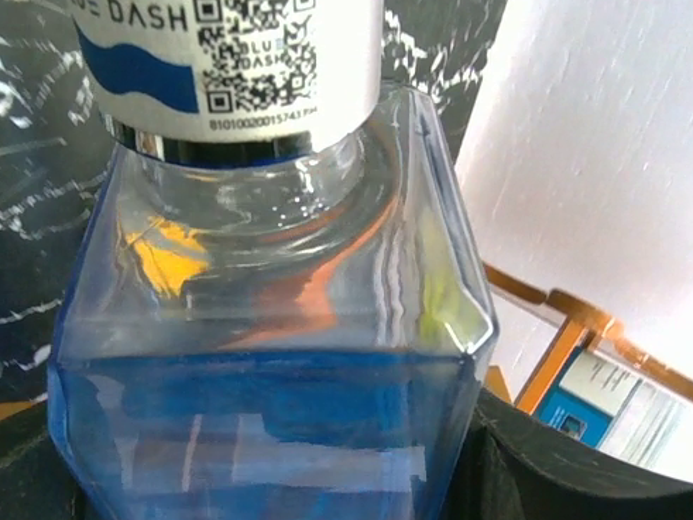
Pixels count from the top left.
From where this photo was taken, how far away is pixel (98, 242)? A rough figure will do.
83 millimetres
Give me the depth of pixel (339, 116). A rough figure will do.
75 millimetres
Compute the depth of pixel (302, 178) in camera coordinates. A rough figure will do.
79 millimetres
